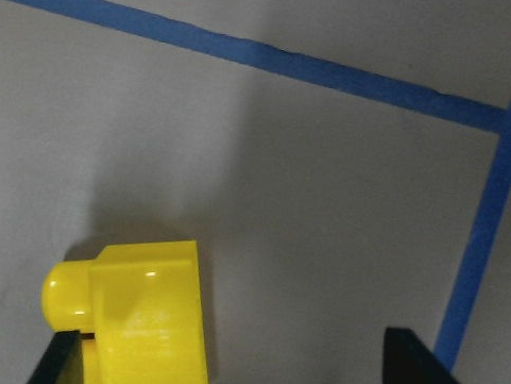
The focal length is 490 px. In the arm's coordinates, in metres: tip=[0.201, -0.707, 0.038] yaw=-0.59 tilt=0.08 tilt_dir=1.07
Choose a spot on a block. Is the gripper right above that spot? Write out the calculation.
Block: pixel (137, 321)
Where the gripper would land: (229, 298)
Offset right in the picture: about -0.032 m
Offset up in the picture: about 0.004 m
Picture right, in the arm's axes = (cos(yaw), sin(yaw)) = (cos(-0.59), sin(-0.59)) = (0.831, -0.556)
Picture up, in the arm's axes = (-sin(yaw), cos(yaw)) = (0.556, 0.831)
Move = offset right * picture right + offset up * picture up = -0.032 * (0.831, -0.556) + 0.004 * (0.556, 0.831) = (-0.024, 0.021) m
Goal = tip + move = (0.201, -0.707) + (-0.024, 0.021) = (0.177, -0.686) m
Length of the move = sqrt((-0.024)^2 + 0.021^2) = 0.032 m
Lined up (within 0.02 m)? 0.032 >= 0.02, so no
